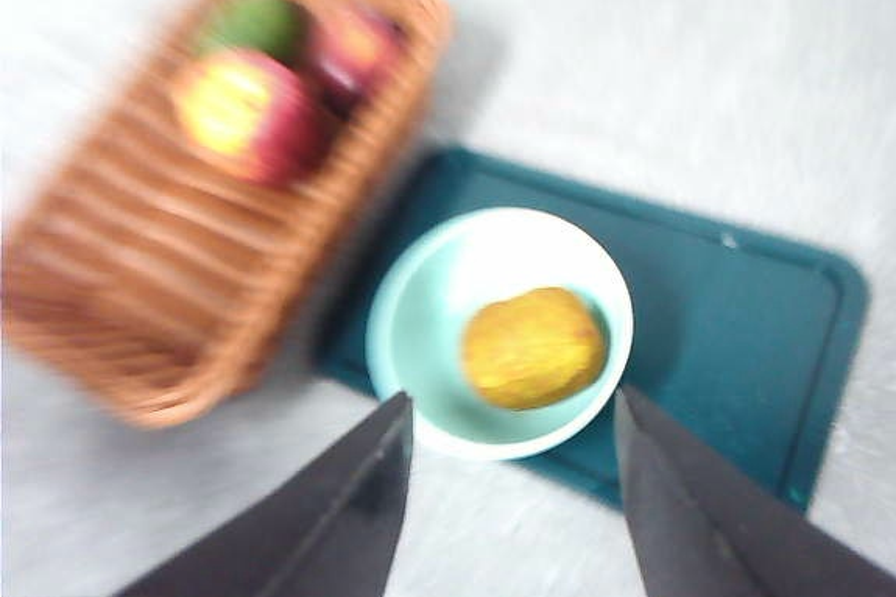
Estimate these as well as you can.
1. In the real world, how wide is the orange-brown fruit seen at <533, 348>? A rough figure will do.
roughly 7 centimetres
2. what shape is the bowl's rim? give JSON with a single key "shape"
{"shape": "round"}
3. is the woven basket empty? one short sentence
No, there is fruit in it.
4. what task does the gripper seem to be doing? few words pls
moving fruit between containers
